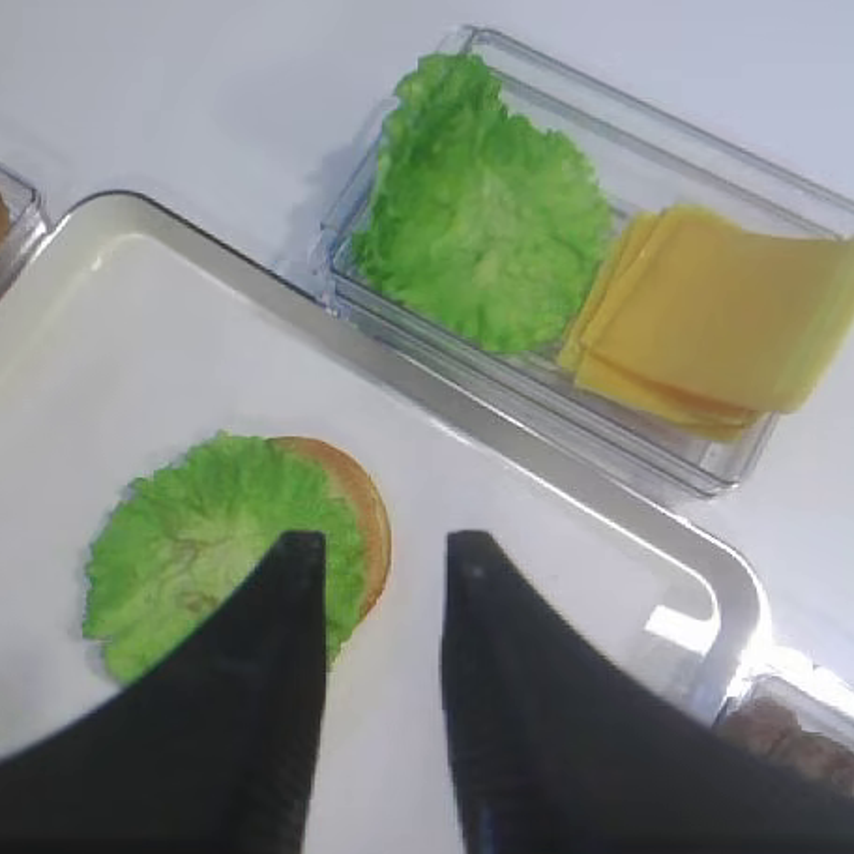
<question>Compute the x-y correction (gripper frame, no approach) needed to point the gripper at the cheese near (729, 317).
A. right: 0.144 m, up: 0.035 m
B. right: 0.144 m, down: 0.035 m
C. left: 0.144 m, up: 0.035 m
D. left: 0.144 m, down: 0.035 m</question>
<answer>B. right: 0.144 m, down: 0.035 m</answer>
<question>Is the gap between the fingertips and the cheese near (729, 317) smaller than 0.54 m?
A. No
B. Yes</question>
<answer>B. Yes</answer>
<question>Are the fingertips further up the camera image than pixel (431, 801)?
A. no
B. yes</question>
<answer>B. yes</answer>
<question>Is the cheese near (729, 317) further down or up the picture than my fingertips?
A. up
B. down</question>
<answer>A. up</answer>
